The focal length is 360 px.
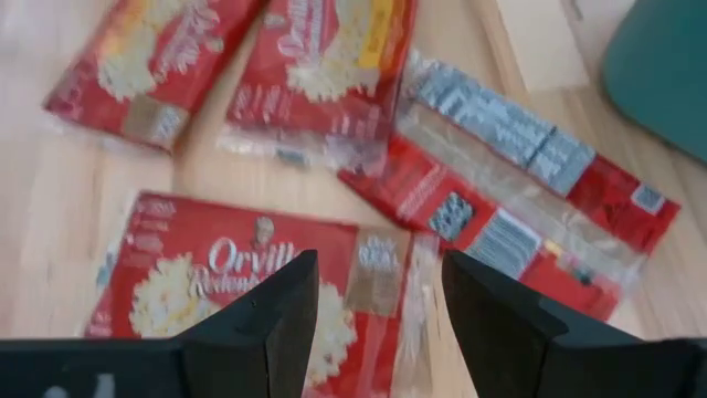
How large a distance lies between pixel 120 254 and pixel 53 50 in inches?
7.14

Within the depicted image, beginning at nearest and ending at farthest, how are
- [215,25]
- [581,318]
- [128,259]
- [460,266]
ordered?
[581,318] < [460,266] < [128,259] < [215,25]

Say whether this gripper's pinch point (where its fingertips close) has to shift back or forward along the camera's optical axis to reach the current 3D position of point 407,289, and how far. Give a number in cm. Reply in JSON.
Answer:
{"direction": "forward", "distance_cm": 8.1}

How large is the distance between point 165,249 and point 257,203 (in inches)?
2.16

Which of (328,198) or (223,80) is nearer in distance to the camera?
(328,198)

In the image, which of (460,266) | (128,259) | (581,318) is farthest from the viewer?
(128,259)

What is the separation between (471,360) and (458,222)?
0.11m

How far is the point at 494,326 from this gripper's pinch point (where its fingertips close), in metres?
0.04

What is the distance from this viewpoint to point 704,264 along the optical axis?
19.0cm

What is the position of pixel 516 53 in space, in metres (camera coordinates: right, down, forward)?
(0.111, -0.099, 0.239)

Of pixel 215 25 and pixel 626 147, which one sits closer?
pixel 626 147

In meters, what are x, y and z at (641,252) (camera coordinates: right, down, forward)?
(0.149, 0.026, 0.183)

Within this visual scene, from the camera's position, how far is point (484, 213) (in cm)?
19.3

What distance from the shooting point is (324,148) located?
0.727 feet

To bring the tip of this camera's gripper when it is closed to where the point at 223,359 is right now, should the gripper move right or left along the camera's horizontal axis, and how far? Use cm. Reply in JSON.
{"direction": "left", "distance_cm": 2.6}

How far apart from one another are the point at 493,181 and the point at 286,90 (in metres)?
0.13

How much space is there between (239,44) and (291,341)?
23.5 centimetres

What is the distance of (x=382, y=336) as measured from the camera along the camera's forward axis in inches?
6.97

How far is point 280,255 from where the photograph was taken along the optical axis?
0.19 meters

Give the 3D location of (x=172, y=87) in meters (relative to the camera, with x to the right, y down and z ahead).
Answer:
(-0.112, -0.072, 0.227)

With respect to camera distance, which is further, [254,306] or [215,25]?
[215,25]

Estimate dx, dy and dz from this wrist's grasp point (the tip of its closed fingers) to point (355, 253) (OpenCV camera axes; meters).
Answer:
(-0.008, 0.009, 0.080)

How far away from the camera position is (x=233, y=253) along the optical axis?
190mm

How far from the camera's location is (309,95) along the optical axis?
0.721 ft

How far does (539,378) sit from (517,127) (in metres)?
0.18

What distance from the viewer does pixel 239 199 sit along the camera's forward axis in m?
0.21

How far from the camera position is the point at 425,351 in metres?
0.18
